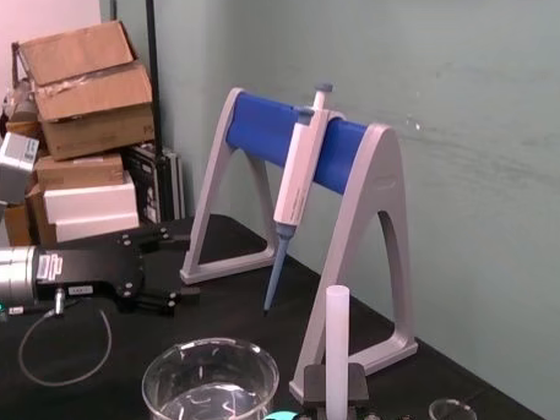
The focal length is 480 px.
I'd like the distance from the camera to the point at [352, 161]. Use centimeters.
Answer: about 46.1 centimeters
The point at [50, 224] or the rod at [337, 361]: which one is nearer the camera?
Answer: the rod at [337, 361]
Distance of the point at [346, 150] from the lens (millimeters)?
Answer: about 468 millimeters
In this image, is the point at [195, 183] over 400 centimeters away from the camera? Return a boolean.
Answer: false
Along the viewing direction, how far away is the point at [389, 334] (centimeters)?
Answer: about 59.4 centimeters
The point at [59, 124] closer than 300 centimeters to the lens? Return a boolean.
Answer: true
